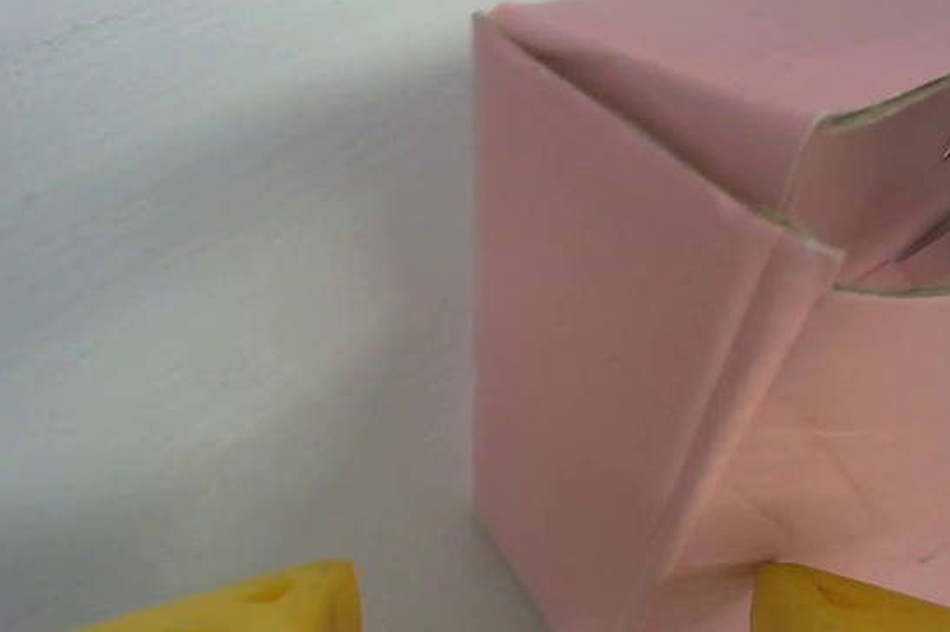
Input: Which way is the paper box at (601, 375) from the hand, and how far along each of the hand's axes in mm?
Output: right: 5 mm; up: 35 mm; back: 3 mm
